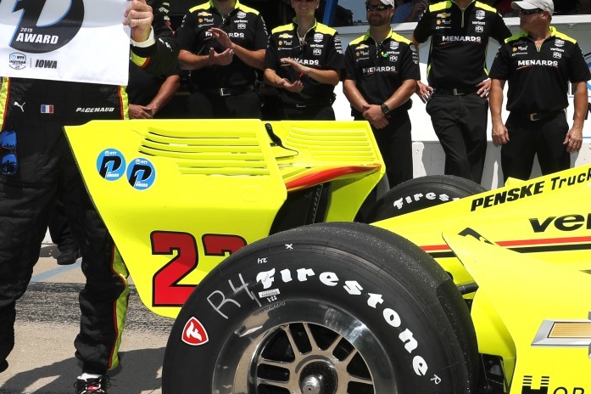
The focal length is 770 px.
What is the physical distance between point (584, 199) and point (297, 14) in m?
4.13

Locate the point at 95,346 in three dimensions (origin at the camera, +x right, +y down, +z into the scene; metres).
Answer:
(-0.74, 0.55, 2.99)

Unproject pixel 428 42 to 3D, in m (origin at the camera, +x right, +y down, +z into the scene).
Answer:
(1.33, -1.55, 7.53)

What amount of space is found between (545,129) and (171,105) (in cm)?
327

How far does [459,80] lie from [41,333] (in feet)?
10.7

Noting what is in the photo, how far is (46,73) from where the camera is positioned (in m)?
2.71

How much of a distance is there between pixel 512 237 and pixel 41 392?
81.3 inches

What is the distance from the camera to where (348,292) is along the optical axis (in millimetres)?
1888

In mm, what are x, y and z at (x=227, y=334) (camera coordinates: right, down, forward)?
(-168, 343, 2013)

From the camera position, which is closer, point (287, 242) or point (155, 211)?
point (287, 242)

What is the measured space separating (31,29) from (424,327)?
1.76m

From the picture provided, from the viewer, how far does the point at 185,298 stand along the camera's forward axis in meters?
2.74

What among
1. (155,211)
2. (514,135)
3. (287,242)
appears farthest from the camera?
(514,135)

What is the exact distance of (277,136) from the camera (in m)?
3.20

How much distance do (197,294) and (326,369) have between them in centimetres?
38

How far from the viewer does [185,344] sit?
6.72 feet

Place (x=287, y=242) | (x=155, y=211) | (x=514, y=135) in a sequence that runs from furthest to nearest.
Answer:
(x=514, y=135) > (x=155, y=211) > (x=287, y=242)

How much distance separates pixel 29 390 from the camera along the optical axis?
336cm

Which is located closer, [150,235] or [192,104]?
[150,235]

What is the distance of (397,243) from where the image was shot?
2007 mm

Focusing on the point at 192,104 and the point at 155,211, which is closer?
the point at 155,211

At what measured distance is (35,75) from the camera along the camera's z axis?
270cm

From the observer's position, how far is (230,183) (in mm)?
2601
